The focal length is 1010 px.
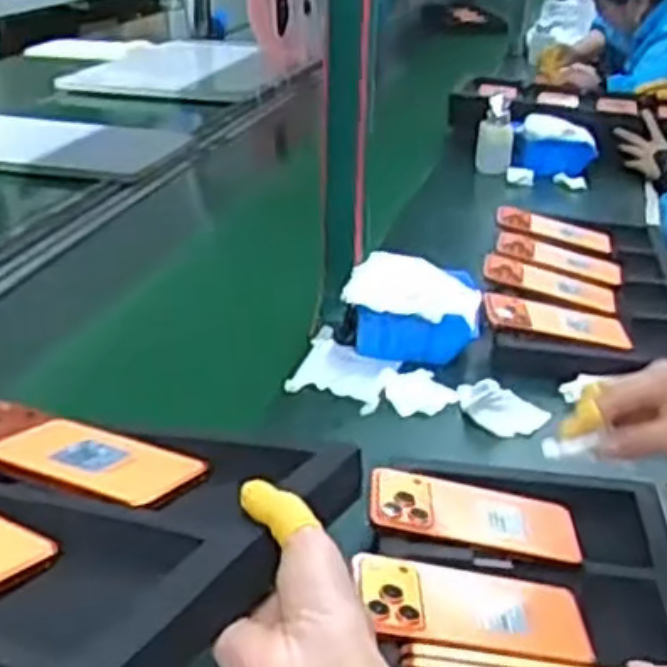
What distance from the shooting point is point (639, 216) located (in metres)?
1.487

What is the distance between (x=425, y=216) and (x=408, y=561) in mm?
931

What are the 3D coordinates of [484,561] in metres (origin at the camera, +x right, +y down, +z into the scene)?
(0.111, 0.168, 0.733)

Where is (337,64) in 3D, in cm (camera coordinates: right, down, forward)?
(0.4, -26.8, 102.1)

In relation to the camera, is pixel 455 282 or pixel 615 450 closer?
pixel 615 450

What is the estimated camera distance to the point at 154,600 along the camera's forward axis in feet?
1.335

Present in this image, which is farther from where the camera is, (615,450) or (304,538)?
(615,450)

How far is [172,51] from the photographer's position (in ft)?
9.066

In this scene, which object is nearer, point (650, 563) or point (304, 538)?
point (304, 538)

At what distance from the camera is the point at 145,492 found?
551mm

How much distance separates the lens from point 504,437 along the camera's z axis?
0.926m

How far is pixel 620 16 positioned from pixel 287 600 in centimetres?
165.9

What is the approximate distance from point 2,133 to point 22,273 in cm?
76.2

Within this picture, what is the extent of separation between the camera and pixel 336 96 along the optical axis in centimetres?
104.1

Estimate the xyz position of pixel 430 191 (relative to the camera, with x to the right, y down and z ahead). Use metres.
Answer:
(0.158, -0.230, 1.650)

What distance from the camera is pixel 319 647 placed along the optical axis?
41.2 centimetres

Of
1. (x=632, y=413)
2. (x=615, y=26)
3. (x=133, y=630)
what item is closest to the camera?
(x=133, y=630)

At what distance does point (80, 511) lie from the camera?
1.709 feet

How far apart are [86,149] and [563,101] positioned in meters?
0.890

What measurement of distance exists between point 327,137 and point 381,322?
0.669 feet

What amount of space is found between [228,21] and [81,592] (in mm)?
2599

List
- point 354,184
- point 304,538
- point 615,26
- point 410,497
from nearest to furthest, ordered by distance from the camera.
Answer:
point 304,538 → point 410,497 → point 354,184 → point 615,26

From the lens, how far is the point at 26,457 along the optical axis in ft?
1.901
